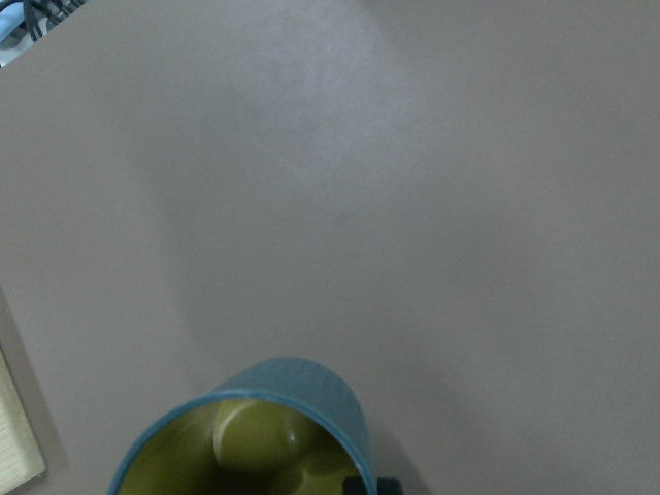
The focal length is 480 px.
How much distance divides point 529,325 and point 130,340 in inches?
11.03

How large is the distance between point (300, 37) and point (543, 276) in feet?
0.79

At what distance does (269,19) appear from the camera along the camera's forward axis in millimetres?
361

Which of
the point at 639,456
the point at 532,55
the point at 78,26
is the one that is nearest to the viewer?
the point at 639,456

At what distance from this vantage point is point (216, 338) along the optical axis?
0.34 m

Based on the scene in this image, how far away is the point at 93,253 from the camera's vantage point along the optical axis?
1.214 ft

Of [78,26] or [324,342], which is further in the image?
[78,26]

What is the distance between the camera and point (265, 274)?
339 millimetres

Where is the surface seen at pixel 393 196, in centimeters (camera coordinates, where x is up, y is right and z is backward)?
(3.4, 4.2, -32.6)

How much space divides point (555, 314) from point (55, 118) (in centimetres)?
40.7

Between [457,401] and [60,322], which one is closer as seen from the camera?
[457,401]

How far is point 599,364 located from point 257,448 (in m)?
0.21

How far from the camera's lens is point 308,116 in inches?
13.60

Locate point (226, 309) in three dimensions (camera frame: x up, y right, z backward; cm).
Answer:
(-4.6, -7.5, -34.2)

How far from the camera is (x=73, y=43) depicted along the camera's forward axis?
39.8cm

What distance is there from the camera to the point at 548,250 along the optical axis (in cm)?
30.2

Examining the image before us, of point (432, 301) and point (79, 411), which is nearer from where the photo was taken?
point (432, 301)

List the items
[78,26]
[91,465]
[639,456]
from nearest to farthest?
1. [639,456]
2. [91,465]
3. [78,26]

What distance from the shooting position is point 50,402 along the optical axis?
0.36 m

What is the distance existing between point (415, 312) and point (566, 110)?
0.16m

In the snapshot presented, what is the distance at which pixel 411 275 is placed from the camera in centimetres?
31.8

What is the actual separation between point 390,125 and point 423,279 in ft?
0.36

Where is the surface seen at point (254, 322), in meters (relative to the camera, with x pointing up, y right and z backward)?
(-0.054, -0.054, -0.337)
